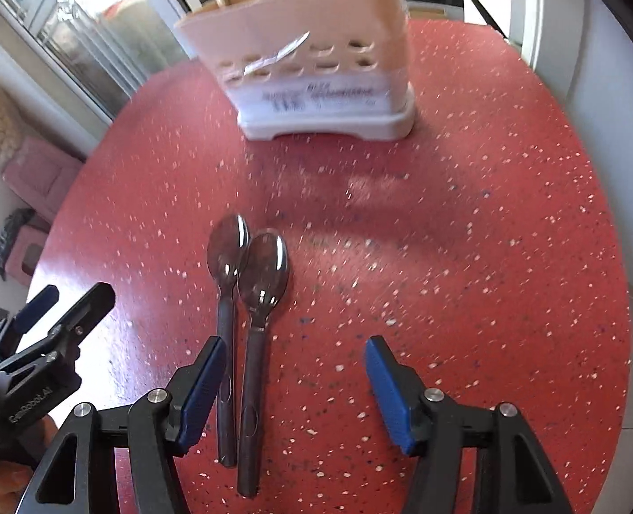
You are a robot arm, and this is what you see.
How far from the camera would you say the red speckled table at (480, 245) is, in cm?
About 14.6 centimeters
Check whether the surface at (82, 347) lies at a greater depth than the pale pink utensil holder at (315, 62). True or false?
True
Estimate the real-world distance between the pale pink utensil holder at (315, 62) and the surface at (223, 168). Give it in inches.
About 5.0 inches
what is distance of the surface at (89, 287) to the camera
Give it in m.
About 0.219 meters
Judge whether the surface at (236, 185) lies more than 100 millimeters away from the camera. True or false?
True
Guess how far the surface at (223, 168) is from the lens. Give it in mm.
About 227 millimeters
